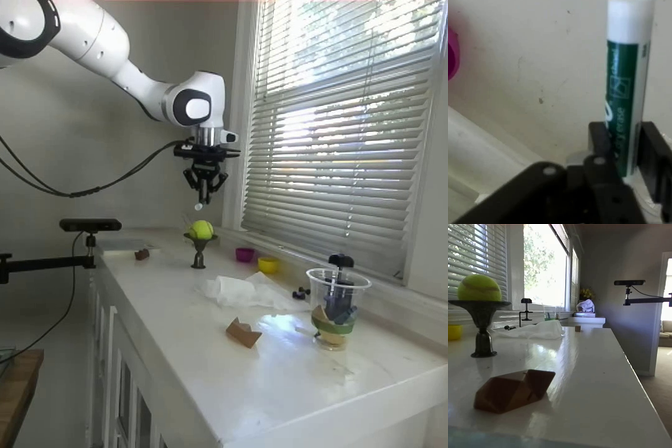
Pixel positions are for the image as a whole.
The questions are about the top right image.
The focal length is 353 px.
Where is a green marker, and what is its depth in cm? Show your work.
Position in the image: (622, 93)
Edges: (606, 85), (645, 86)
Size in the image = √((645 - 606)² + (86 - 85)²) = 39 px
Actual size ≈ 1.6 cm
Depth = focal length · actual size / size in the image = 353 · 1.6 / 39 = 14.5 cm
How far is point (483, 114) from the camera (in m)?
0.37
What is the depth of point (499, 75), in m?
0.34
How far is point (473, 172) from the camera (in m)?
0.32
